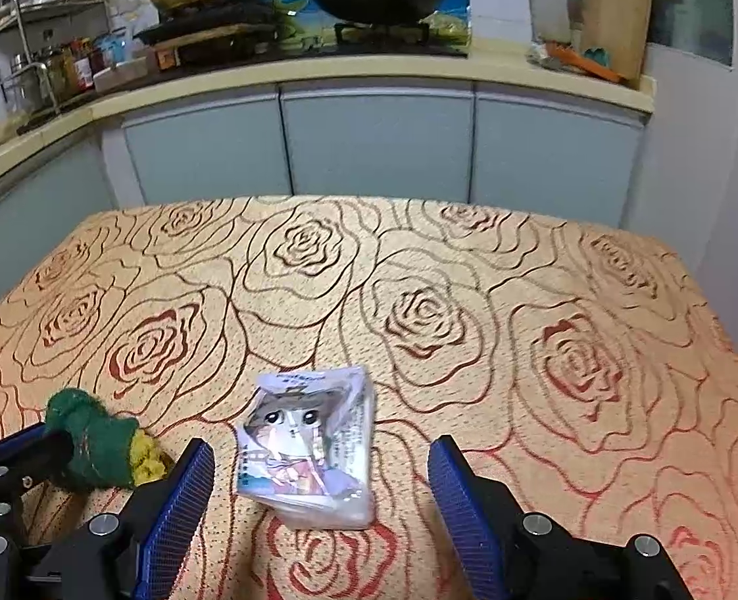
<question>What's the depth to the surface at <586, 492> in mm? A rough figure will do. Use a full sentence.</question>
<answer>The z-distance from the camera to the surface at <586, 492> is 150 mm.</answer>
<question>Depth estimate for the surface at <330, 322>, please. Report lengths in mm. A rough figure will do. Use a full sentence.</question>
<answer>Along the camera's viewing axis, the surface at <330, 322> is 240 mm out.</answer>
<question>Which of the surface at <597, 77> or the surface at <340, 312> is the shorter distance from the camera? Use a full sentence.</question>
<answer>Between the surface at <597, 77> and the surface at <340, 312>, the lens is nearest to the surface at <340, 312>.</answer>
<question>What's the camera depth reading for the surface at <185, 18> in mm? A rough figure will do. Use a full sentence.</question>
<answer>The image puts the surface at <185, 18> at a depth of 688 mm.</answer>
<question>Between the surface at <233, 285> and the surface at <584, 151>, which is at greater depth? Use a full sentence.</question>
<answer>Between the surface at <233, 285> and the surface at <584, 151>, the one lying at greater depth is the surface at <584, 151>.</answer>
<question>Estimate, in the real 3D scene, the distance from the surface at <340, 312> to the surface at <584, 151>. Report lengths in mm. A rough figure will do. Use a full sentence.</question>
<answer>The Euclidean distance from the surface at <340, 312> to the surface at <584, 151> measures 728 mm.</answer>
